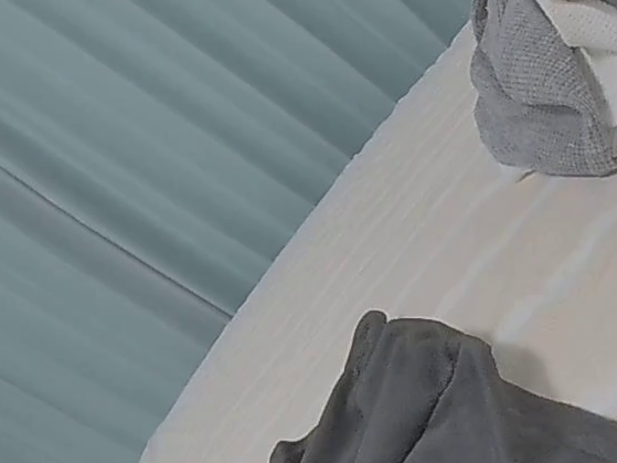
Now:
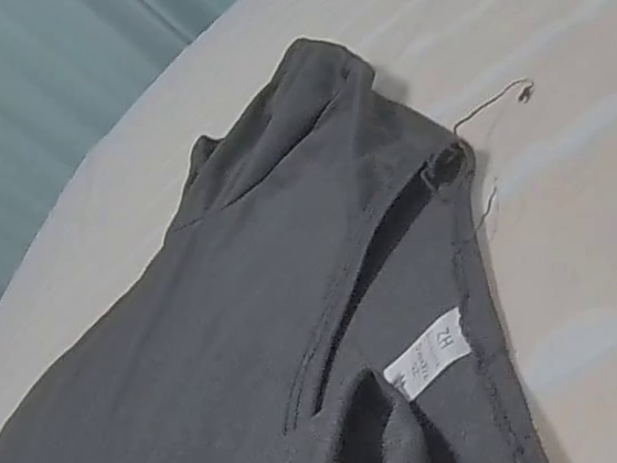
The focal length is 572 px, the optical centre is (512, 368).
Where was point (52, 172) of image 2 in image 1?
[117, 457]
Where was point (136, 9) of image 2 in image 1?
[172, 291]
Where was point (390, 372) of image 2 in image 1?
out of view
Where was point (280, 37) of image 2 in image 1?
[329, 310]
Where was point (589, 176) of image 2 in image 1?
out of view
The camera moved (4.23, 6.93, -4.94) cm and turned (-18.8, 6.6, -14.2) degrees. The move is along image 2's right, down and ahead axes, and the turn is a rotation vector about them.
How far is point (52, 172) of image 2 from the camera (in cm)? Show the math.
Same point in image 1: (117, 457)
Lens distortion: too large to triangulate
Depth ≈ 157.4 cm
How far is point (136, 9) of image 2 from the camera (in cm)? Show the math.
Same point in image 1: (172, 291)
Lens distortion: too large to triangulate
Depth ≈ 124.9 cm
